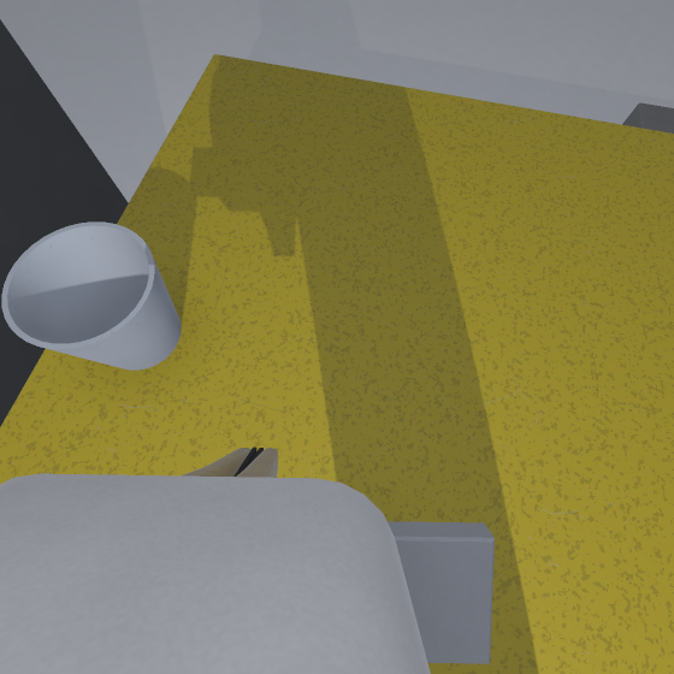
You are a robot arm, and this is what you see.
Is the spot at x=621, y=234 more distant from the camera than 70 cm? Return a boolean.
Answer:
false
what depth is the cup at x=93, y=297 at
Answer:
26.1 cm
Depth to the spot at x=324, y=457, please.
Answer:
24.8 cm
Do you think the spot at x=460, y=376 or the spot at x=306, y=217 is closer to the camera?
Answer:
the spot at x=460, y=376
What's the spatial distance between the spot at x=395, y=226 and the cup at x=93, y=297?
Answer:
23.7 cm
How far does the spot at x=395, y=226 lie from the point of view of this shot?
Answer:
32.1 cm
